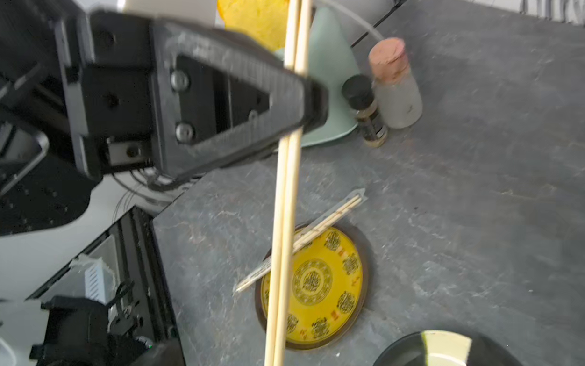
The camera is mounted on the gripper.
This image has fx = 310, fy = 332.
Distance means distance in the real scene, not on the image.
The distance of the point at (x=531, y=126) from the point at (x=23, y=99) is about 489 millimetres.
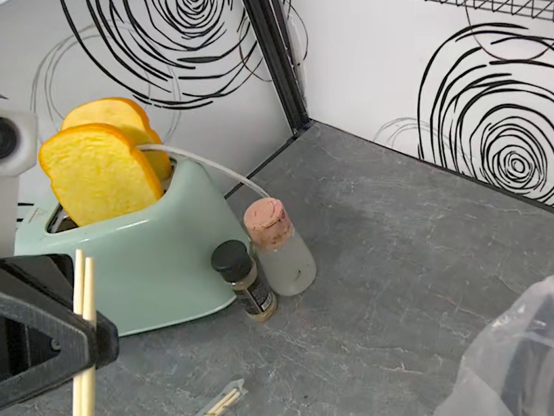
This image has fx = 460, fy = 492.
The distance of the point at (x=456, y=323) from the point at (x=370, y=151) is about 330 millimetres.
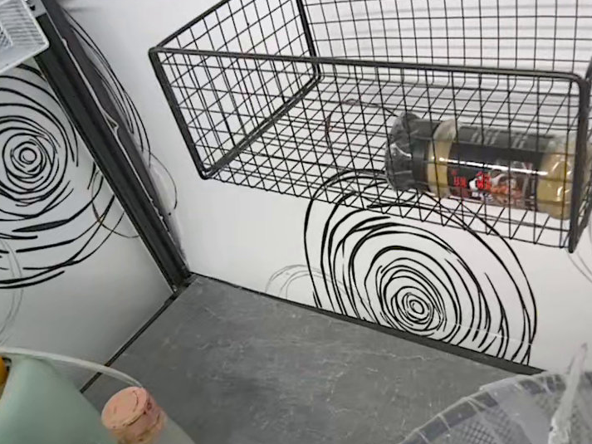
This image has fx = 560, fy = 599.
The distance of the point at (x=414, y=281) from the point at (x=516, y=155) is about 386 millimetres.
